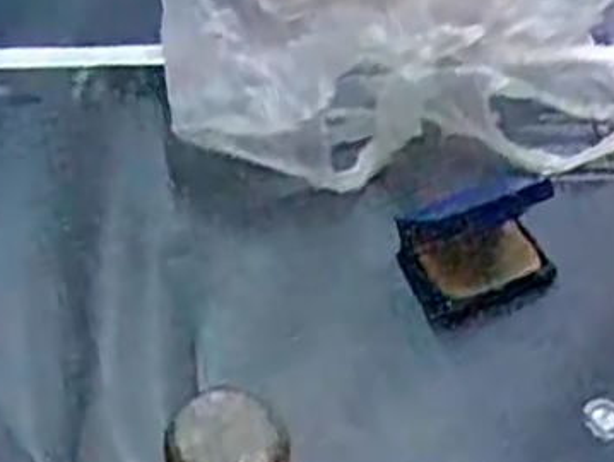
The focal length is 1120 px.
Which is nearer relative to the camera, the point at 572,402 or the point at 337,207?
the point at 572,402

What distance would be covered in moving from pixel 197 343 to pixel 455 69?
0.645 feet

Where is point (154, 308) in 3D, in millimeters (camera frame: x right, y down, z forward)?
(-71, 36, 536)

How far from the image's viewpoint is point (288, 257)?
21.97 inches

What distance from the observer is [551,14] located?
59.9 centimetres

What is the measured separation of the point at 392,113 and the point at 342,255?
83mm

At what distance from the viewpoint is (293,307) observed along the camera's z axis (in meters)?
0.542

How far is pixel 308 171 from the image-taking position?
1.879 feet

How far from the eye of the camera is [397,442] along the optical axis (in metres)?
0.498

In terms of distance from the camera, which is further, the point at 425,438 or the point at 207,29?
the point at 207,29

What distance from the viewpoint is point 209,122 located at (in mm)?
556

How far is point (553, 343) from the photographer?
539 mm

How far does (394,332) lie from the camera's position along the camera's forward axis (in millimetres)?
533

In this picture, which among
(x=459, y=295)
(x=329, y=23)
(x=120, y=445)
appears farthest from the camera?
(x=329, y=23)

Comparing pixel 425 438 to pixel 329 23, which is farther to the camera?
pixel 329 23

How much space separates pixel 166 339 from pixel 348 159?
0.145m

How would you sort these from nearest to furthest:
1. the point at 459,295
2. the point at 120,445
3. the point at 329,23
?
the point at 120,445, the point at 459,295, the point at 329,23

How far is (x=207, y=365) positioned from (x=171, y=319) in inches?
1.22

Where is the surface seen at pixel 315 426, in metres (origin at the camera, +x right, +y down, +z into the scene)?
(0.004, 0.086, 0.498)

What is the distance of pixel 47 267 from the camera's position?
549mm

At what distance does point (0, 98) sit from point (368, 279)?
0.749 feet

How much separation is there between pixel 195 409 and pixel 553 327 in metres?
0.231

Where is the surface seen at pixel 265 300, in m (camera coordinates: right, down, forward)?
(-0.020, 0.033, 0.544)
